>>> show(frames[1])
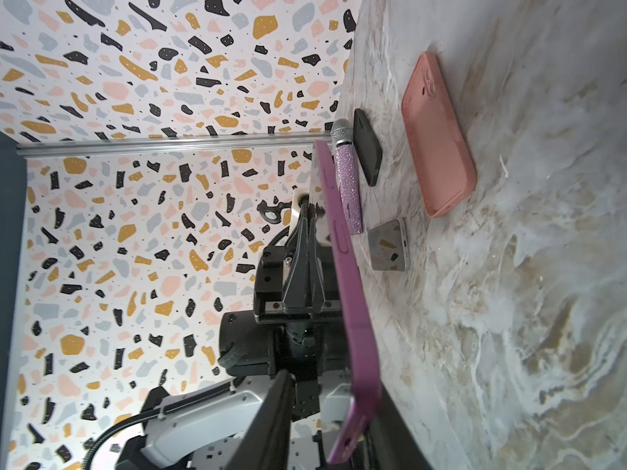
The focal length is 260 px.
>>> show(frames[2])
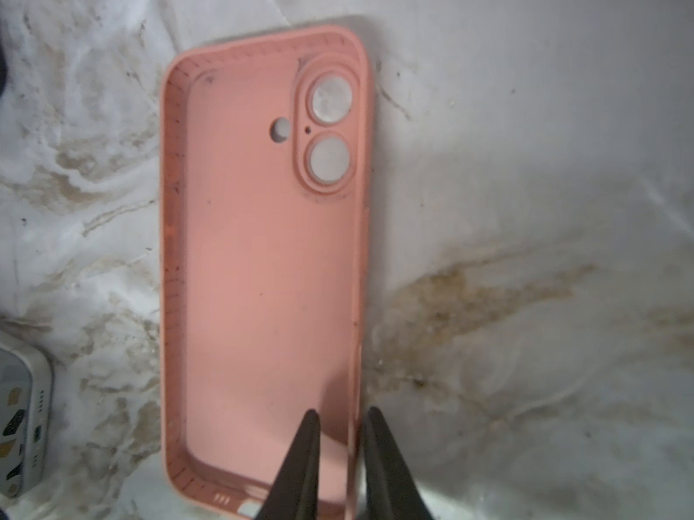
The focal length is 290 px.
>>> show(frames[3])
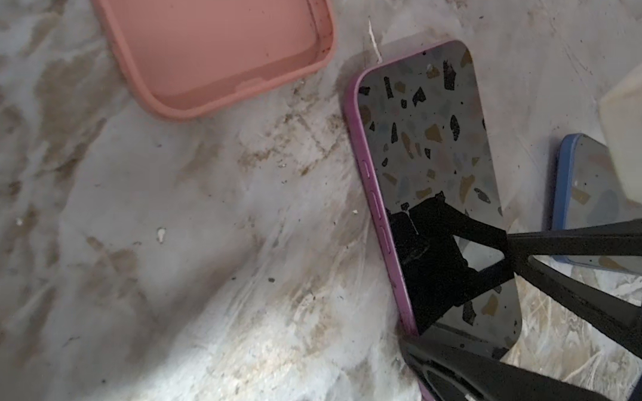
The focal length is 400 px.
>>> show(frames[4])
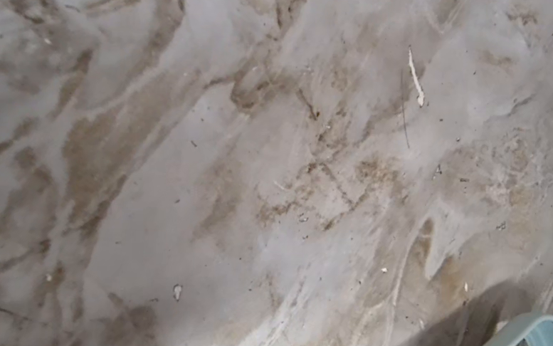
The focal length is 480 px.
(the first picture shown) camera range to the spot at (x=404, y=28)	31 cm
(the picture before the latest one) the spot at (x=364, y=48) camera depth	17 cm
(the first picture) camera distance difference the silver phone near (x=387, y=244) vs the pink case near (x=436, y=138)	16 cm
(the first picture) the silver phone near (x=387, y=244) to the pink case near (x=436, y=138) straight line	19 cm
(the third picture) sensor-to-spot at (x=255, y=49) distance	14 cm
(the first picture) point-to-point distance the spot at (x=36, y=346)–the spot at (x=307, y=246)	101 cm
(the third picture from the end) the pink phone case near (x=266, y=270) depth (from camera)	10 cm
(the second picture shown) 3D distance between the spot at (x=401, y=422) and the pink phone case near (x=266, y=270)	7 cm
